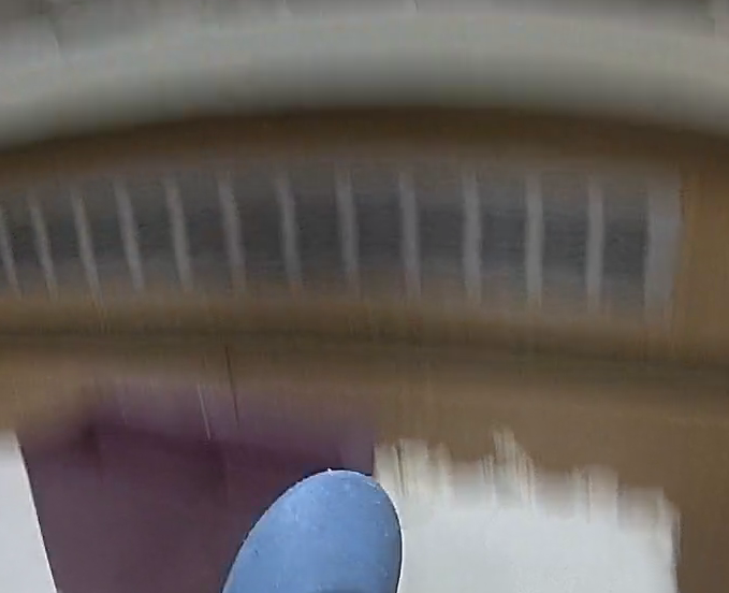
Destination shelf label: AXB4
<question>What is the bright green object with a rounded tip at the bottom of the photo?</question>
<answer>The round-tipped object is blue, not green.</answer>
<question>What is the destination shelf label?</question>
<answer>AXB4</answer>
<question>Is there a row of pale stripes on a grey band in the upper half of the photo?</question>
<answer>Yes, there is.</answer>
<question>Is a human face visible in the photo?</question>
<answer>No, there is no human face in view.</answer>
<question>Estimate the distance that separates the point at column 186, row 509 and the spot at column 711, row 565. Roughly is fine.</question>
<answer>about 40 cm</answer>
